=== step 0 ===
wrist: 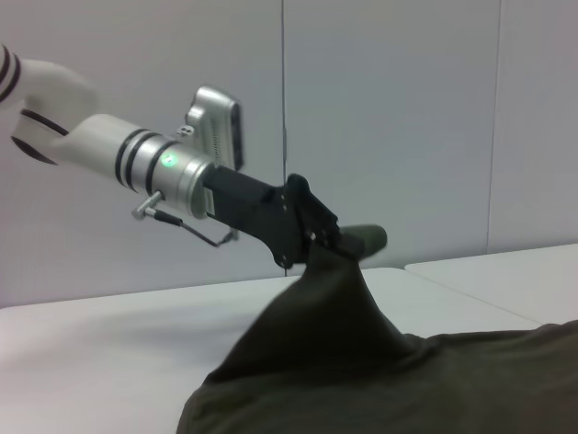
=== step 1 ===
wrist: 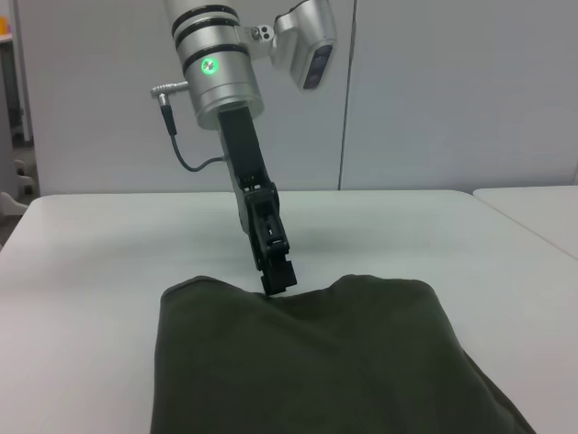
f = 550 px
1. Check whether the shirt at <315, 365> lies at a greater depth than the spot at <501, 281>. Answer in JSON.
{"answer": false}
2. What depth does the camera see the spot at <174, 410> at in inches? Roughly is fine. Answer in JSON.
{"answer_in": 13}
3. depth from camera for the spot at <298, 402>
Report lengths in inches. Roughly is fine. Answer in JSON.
{"answer_in": 14}
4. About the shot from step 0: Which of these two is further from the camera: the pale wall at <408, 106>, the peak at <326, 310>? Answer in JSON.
{"answer": "pale wall"}
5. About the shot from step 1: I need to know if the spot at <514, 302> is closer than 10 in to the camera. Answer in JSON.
{"answer": false}
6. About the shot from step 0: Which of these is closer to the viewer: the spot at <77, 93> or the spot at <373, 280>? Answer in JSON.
{"answer": "spot at <77, 93>"}
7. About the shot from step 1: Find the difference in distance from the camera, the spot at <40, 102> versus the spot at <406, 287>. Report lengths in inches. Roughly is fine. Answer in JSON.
{"answer_in": 8}
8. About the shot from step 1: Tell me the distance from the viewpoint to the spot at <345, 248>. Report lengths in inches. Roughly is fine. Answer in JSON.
{"answer_in": 24}
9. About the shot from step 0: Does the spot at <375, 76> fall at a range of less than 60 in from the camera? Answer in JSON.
{"answer": true}
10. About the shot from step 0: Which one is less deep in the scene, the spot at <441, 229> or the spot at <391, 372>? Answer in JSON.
{"answer": "spot at <391, 372>"}
